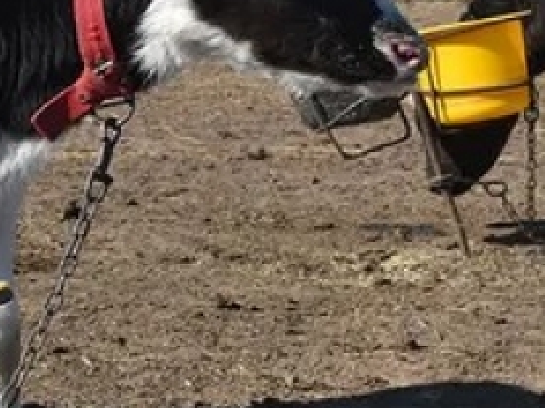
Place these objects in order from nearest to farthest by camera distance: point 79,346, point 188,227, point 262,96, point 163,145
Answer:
point 79,346, point 188,227, point 163,145, point 262,96

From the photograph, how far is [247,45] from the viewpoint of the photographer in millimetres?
5033

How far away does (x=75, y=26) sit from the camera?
5085 millimetres

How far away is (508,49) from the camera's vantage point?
9672 millimetres

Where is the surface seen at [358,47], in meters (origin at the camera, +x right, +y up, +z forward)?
(0.20, 0.37, 4.95)

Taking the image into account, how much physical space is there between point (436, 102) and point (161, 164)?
2.99 m

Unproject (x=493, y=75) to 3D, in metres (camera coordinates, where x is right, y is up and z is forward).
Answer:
(1.03, 0.60, 9.70)

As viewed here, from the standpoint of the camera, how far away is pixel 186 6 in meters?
5.01

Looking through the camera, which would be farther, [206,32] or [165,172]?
[165,172]

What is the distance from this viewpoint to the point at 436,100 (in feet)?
32.0

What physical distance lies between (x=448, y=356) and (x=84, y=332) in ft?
4.54

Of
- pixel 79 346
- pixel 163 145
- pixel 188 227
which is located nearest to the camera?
pixel 79 346

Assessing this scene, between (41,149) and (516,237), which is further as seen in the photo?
(516,237)

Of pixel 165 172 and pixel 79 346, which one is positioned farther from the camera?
pixel 165 172

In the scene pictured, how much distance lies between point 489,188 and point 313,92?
18.6 feet

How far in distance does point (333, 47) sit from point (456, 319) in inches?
145

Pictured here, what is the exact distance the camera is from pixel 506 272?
30.9 ft

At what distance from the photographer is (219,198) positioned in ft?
37.0

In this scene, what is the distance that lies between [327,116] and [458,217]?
381 centimetres

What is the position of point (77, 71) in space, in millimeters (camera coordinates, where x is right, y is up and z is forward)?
(-477, 325, 5104)

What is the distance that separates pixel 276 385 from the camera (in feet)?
23.9

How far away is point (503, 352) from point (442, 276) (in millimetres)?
1478

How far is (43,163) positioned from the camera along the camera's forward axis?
5237mm
